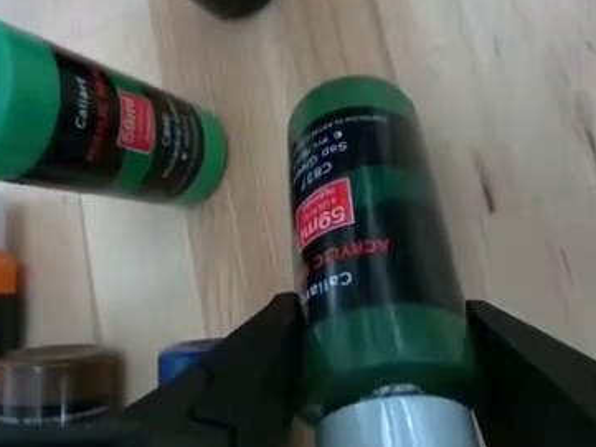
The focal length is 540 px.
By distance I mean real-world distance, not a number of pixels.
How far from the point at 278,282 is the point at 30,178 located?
0.072 metres

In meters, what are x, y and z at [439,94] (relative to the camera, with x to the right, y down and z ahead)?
(0.039, -0.035, 0.144)

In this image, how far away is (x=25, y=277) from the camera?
8.31 inches

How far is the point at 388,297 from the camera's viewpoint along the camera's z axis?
8.6cm

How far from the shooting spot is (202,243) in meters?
0.175

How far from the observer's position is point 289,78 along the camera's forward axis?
16.5 cm

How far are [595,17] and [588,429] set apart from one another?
0.109 metres

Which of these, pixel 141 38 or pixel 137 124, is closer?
pixel 137 124

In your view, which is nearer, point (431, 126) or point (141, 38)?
point (431, 126)

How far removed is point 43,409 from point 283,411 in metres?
0.104

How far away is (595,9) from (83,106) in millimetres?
124

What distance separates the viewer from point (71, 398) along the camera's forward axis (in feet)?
0.535

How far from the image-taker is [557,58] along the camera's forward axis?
131mm

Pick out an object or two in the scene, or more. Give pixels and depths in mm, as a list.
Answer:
- green bottle [370,261]: 90 mm

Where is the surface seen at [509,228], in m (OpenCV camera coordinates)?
(0.054, 0.001, 0.133)

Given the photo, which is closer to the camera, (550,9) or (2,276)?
(550,9)

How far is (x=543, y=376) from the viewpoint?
0.069m

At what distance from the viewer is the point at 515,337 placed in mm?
81
